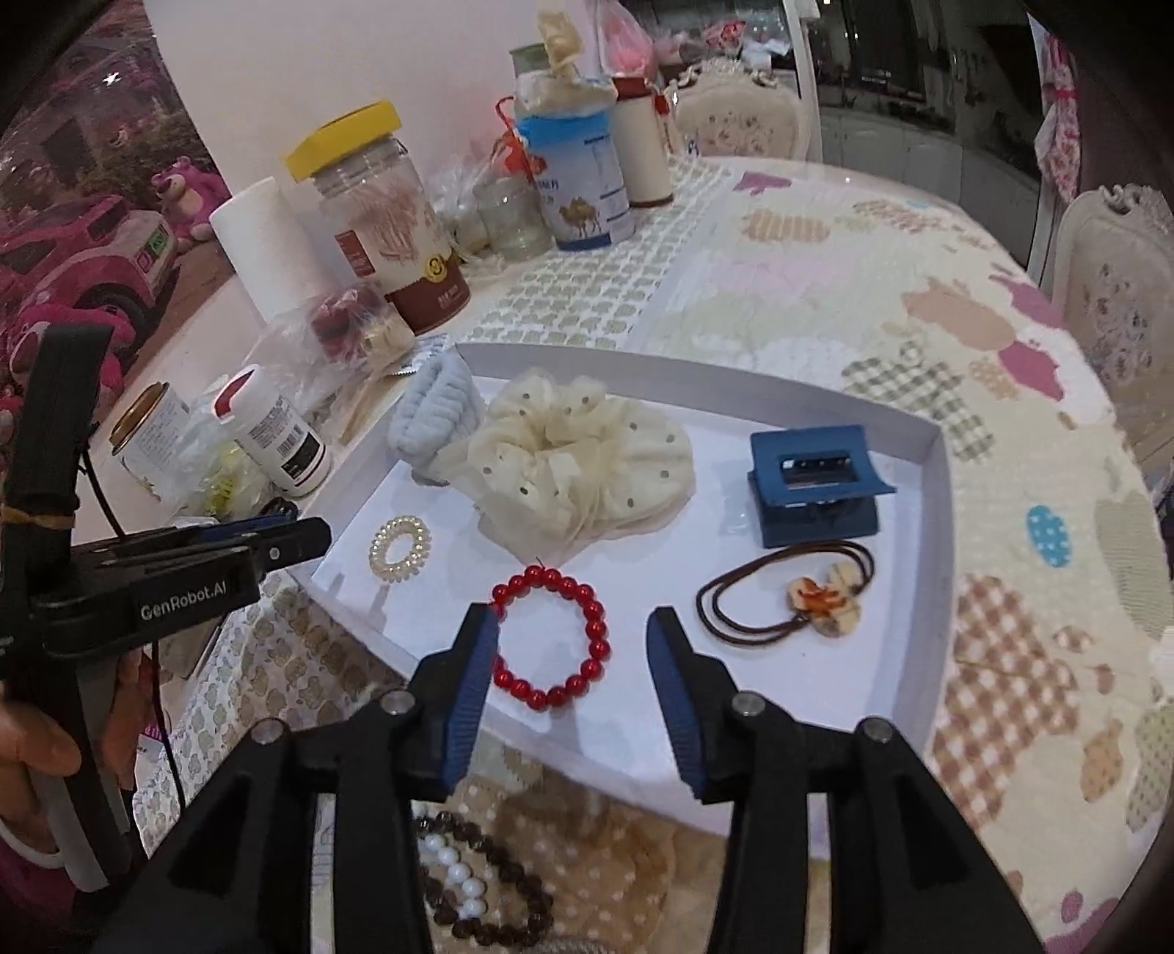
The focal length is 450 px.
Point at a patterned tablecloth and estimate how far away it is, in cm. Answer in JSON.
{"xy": [844, 294], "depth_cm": 30.1}
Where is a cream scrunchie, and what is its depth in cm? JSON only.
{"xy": [580, 456], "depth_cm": 21.9}
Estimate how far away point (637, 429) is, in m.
0.227
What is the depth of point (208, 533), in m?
0.164
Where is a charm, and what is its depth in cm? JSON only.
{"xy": [800, 599], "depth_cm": 17.0}
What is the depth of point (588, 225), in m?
0.431
